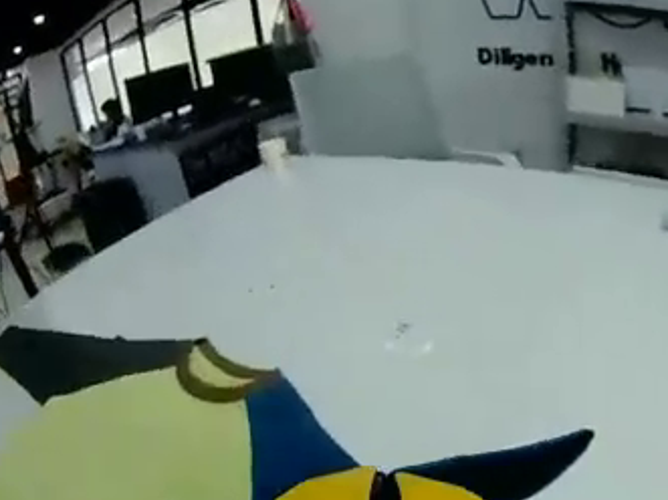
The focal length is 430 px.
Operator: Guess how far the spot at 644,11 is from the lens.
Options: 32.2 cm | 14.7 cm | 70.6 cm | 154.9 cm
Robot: 154.9 cm
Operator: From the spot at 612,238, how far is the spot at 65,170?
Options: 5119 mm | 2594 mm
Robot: 5119 mm
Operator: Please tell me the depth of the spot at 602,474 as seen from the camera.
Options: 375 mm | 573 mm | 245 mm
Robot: 245 mm
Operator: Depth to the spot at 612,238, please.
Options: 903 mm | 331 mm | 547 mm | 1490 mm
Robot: 547 mm
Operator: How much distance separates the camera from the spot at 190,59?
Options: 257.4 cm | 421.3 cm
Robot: 421.3 cm
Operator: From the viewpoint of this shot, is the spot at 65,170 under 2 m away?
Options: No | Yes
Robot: No
